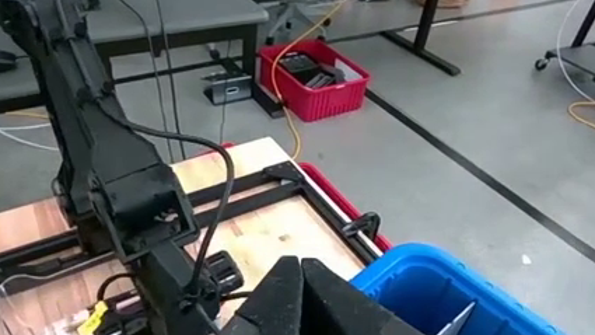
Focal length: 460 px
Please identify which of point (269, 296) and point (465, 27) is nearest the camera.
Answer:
point (269, 296)
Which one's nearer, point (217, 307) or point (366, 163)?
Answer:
point (217, 307)
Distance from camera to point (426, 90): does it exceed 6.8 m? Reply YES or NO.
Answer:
NO
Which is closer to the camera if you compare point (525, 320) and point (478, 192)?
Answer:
point (525, 320)
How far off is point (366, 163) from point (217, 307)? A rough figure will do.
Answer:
1.9 m
